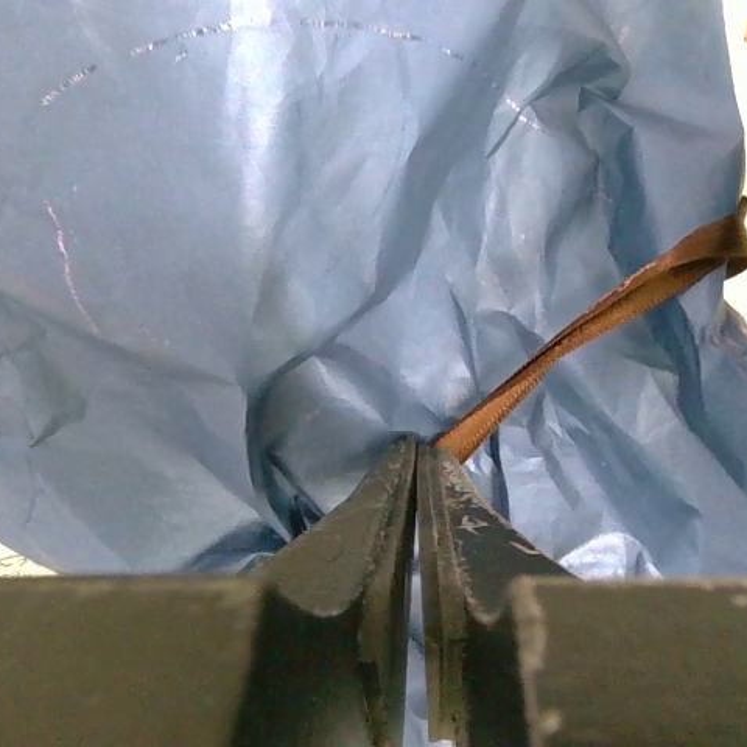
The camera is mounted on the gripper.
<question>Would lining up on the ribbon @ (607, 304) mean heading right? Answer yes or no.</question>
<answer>Yes</answer>
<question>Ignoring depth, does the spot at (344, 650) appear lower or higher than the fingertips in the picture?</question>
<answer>Lower</answer>
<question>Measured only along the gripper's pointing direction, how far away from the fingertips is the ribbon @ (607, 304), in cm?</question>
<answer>Roughly 3.5 cm</answer>
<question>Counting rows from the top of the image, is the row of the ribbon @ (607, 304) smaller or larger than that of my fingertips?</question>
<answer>Smaller</answer>
